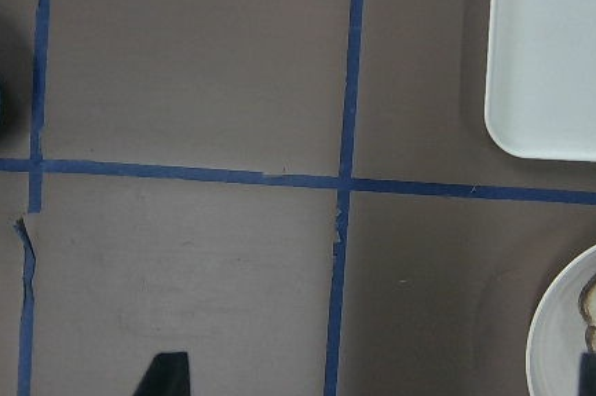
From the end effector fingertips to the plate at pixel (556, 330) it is 38 centimeters.
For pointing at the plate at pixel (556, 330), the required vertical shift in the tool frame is down.
